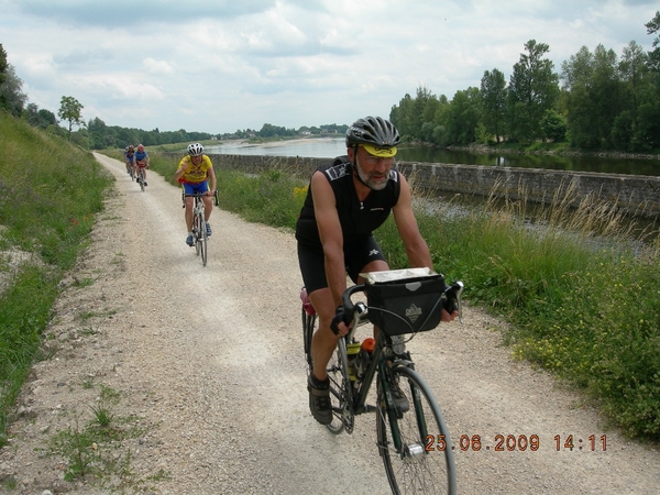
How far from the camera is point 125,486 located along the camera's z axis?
11.5ft

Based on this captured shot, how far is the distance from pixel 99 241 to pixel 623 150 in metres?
66.3

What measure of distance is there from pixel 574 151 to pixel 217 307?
2875 inches

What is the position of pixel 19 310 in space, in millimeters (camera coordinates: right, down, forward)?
(-3719, 757, 6797)

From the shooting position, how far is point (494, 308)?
6340 millimetres

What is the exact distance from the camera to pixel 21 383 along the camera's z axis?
5.10m

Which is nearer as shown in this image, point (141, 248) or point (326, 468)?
point (326, 468)

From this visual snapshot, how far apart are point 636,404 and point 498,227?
14.4 feet

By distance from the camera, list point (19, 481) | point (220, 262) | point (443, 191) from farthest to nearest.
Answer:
point (443, 191), point (220, 262), point (19, 481)

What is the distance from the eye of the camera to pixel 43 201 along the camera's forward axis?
1389cm

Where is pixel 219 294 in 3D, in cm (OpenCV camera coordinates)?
(-149, 63, 765)

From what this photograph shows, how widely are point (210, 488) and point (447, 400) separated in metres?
1.91

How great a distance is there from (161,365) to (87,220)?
9.97 metres

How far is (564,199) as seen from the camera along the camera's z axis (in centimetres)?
895

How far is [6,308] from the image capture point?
21.9 feet

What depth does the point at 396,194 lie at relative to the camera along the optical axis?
10.9ft

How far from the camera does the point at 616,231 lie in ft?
25.0

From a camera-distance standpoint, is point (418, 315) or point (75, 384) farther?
point (75, 384)

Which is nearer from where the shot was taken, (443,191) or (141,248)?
(141,248)

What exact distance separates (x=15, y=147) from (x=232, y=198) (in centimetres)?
794

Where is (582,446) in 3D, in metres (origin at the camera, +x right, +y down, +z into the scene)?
(1.66, 1.31, 3.73)

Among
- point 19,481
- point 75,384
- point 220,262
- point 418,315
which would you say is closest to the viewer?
point 418,315

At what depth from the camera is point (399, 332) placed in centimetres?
268
